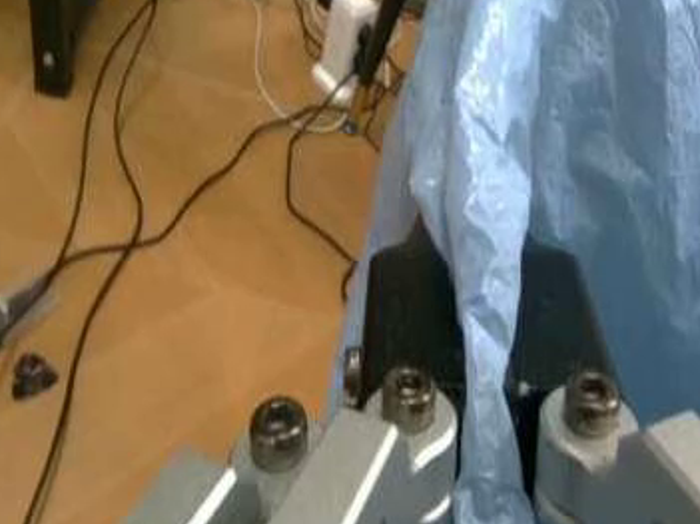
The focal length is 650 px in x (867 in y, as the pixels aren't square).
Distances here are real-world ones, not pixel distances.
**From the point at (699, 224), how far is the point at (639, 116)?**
About 2.6 centimeters, straight-line.

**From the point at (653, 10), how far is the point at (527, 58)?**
About 4.2 centimeters, straight-line.

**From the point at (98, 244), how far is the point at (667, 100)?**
About 98.7 centimeters, straight-line.

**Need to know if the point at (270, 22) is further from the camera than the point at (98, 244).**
yes

